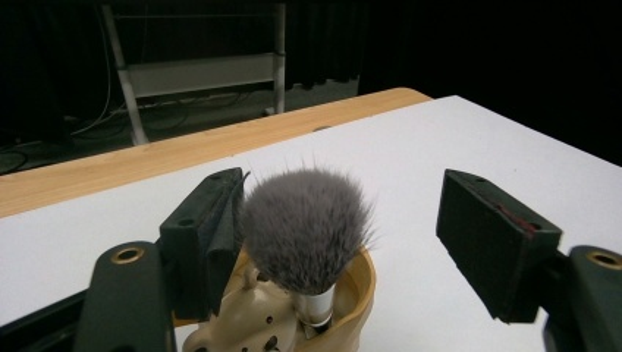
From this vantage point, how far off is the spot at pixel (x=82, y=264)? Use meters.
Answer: 0.218 meters
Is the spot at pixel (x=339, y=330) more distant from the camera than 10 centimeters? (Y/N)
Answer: Y
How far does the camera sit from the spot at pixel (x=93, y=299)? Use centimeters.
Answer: 5.2 centimeters
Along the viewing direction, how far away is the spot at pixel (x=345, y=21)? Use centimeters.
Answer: 204.3 centimeters
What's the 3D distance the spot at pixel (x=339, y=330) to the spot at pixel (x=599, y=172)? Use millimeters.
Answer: 412 millimeters
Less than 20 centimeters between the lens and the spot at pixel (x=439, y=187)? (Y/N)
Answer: N
